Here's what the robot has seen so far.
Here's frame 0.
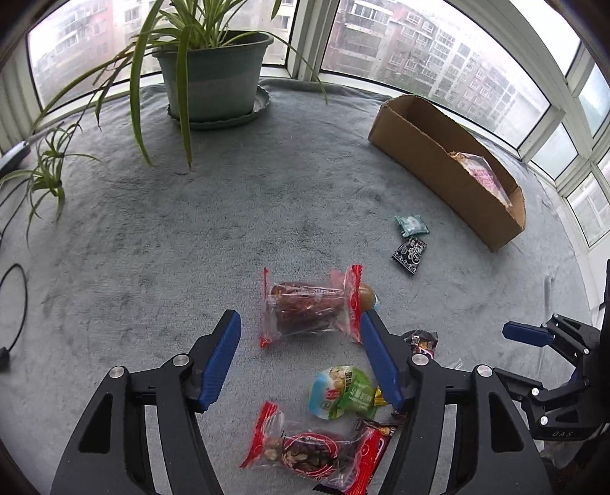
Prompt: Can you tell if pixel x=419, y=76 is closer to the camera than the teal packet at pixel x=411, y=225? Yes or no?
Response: No.

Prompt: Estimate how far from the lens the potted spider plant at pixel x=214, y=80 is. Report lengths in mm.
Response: ~191 millimetres.

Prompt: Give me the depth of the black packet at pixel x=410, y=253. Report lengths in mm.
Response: ~205 millimetres.

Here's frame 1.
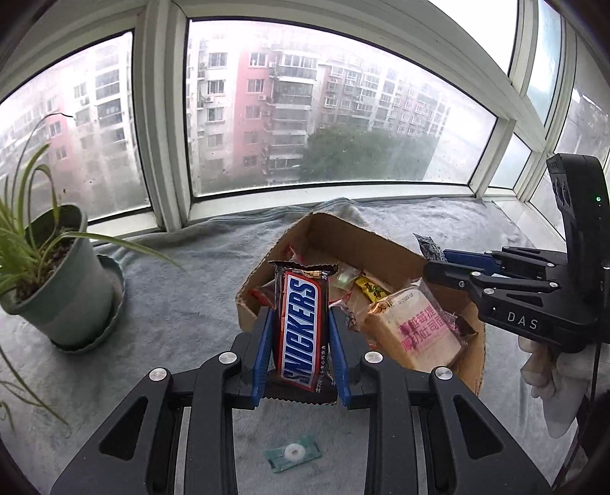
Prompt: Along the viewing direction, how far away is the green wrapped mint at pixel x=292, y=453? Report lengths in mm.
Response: ~150 millimetres.

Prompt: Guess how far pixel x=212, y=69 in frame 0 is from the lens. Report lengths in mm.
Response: ~177 millimetres.

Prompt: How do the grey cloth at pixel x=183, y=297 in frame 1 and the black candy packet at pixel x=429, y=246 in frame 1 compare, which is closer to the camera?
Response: The black candy packet.

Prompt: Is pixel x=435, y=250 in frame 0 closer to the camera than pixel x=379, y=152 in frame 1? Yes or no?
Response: Yes.

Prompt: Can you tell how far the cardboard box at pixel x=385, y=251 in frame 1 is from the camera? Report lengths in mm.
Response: ~285 millimetres.

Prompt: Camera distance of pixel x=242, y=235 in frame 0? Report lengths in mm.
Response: ~192 millimetres.

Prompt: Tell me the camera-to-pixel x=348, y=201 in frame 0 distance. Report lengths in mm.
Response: ~231 millimetres.

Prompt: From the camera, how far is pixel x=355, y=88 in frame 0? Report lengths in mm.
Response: ~378 millimetres.

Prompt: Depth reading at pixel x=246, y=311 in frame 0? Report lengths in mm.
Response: ~163 millimetres.

